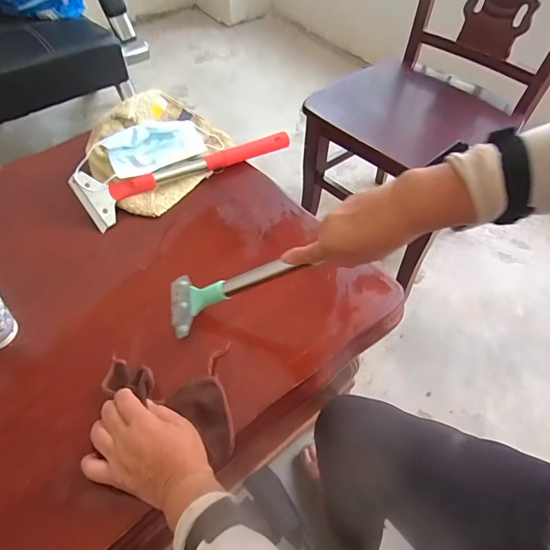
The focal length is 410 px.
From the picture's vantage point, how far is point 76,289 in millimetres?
597

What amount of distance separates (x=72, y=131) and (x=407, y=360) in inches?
58.11

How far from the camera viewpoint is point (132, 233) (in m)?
0.650

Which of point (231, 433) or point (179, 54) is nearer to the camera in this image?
point (231, 433)

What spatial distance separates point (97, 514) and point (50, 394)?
0.514 feet

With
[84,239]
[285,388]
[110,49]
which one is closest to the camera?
[285,388]

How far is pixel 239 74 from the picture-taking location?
1.821 m

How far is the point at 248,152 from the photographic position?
770mm

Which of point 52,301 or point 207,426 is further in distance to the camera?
point 52,301

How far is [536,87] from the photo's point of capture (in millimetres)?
943

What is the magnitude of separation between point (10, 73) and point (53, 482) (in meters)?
0.999

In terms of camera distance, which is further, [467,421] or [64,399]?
[467,421]

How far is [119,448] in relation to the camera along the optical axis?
0.415m

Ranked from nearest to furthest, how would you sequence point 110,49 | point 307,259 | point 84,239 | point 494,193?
point 494,193 → point 307,259 → point 84,239 → point 110,49

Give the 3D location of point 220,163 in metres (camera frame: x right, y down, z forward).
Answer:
(-0.100, -0.204, 0.751)

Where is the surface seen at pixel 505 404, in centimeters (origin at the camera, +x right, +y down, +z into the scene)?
(57.5, 32.2, 102.2)

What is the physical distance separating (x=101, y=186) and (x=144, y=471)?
449 millimetres

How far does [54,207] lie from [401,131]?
32.98 inches

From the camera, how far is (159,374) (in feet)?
1.738

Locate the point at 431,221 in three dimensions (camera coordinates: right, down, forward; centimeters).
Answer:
(13.9, -4.7, 36.6)

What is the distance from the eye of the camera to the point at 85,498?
1.423 ft

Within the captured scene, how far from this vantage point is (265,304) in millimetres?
632

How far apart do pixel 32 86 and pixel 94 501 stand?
1.043m
